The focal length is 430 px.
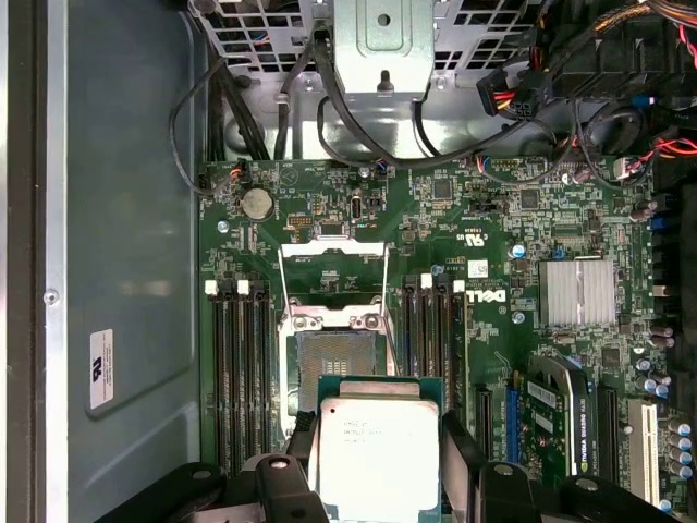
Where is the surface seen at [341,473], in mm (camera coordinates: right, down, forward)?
(-2, 70, 148)

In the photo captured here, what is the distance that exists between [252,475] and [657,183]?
31.0 centimetres

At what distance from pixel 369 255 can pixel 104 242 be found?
0.523 ft

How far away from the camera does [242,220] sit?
287 mm

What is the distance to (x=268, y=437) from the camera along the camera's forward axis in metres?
0.28

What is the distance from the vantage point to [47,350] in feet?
0.45

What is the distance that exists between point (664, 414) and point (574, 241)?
0.13 metres

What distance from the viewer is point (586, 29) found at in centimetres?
20.5

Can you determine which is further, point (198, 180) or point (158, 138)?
point (198, 180)

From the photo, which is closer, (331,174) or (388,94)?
(388,94)

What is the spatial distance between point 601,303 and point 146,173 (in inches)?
11.01

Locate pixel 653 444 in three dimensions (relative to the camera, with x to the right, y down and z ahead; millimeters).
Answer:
(197, 112, 273)

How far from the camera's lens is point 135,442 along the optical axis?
0.20 metres

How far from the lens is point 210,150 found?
300 millimetres

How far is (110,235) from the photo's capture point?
0.18 meters

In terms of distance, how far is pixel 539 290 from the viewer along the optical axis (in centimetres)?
28.5

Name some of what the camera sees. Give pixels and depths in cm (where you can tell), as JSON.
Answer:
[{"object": "cpu cover", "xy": [354, 250]}, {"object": "finned heat sink", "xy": [577, 295], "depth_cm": 27.5}]

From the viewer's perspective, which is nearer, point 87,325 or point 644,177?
point 87,325
